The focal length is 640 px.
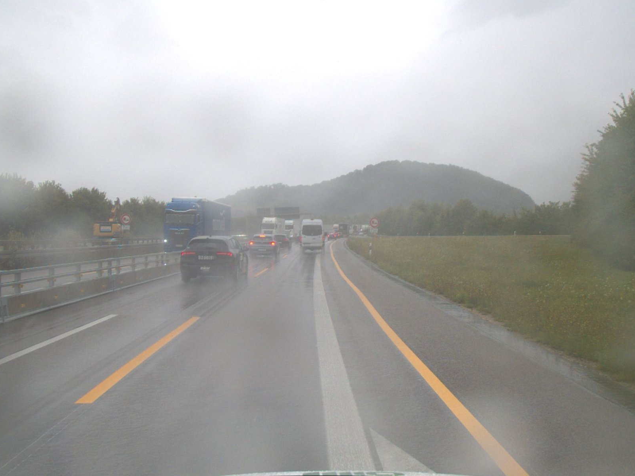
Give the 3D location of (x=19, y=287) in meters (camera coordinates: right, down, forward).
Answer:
(-5.34, 0.85, 11.52)

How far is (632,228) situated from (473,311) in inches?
769

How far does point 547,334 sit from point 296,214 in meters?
38.5

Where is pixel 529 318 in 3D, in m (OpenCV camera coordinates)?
(3.71, 1.34, 11.26)

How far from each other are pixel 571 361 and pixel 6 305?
8459mm

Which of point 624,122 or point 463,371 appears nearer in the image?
point 463,371

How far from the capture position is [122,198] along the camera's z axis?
47316 mm

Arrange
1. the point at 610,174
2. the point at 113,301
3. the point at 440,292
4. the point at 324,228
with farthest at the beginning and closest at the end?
the point at 324,228 > the point at 610,174 > the point at 440,292 > the point at 113,301

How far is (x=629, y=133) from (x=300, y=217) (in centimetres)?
2290

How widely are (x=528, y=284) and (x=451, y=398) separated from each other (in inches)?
659

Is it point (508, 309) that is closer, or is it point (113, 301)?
point (508, 309)

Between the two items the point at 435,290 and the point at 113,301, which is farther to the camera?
the point at 435,290

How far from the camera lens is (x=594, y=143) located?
187 ft

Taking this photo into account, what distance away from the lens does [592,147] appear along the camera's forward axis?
49307 millimetres

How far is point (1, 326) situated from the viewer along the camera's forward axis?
10214mm

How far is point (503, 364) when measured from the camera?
7.73 meters

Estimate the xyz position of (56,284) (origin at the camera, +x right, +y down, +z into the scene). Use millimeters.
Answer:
(-5309, 907, 13058)

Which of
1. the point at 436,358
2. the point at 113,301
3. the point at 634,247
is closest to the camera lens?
the point at 436,358

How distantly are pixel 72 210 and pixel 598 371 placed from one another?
43905mm

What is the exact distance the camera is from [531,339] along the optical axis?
1034 centimetres

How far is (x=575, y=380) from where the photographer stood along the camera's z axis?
22.4 ft

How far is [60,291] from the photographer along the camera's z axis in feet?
42.9

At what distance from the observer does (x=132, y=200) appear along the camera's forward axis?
4737cm
